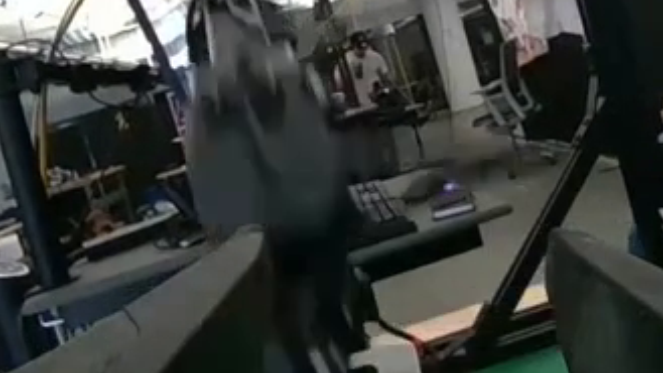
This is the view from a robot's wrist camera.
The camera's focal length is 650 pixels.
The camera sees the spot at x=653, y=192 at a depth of 68.9 centimeters.
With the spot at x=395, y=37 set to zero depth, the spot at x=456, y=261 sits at -382.2 centimeters.
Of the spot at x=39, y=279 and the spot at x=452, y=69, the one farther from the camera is the spot at x=452, y=69.
